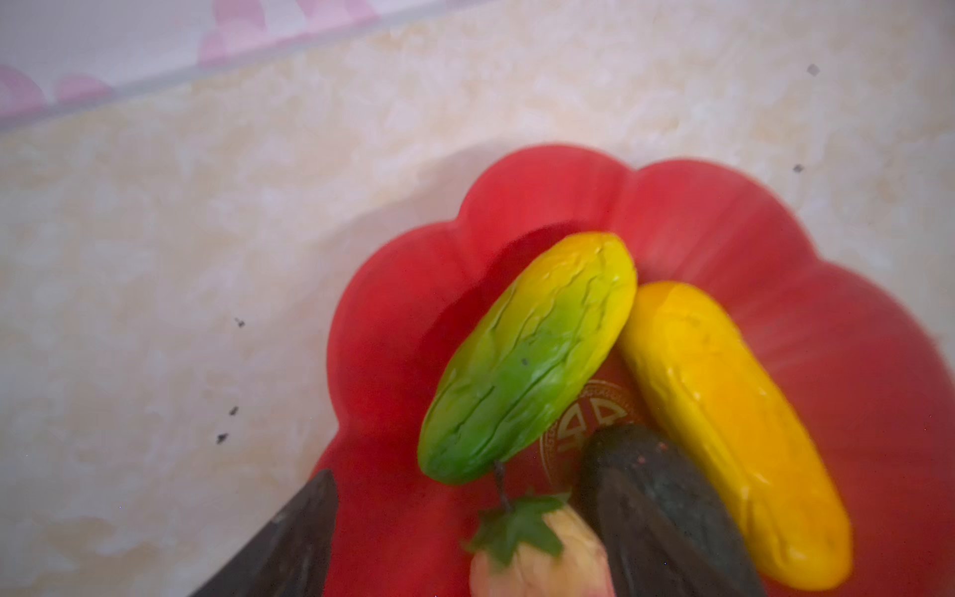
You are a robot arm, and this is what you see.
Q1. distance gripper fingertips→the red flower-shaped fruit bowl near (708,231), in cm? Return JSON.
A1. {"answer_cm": 15.5}

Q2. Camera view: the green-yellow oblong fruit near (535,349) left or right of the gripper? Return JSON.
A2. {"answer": "right"}

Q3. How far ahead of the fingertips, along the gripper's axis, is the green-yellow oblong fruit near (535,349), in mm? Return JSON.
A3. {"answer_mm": 42}

